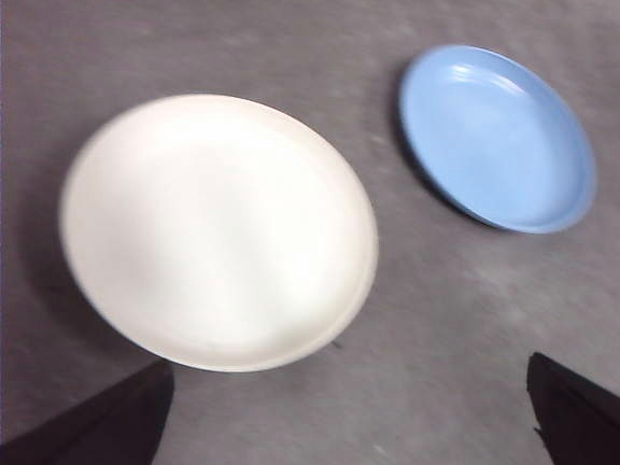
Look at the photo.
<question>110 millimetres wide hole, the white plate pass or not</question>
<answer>no</answer>
